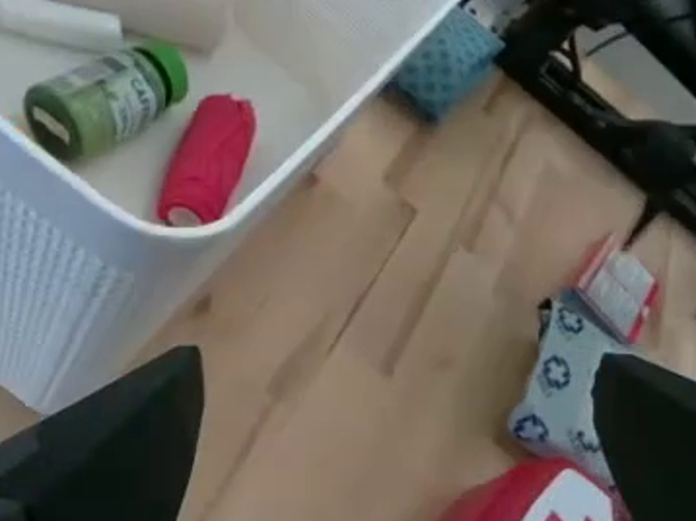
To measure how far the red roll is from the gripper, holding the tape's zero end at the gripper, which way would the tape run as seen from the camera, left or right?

Left

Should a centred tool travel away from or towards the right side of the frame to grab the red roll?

Away from

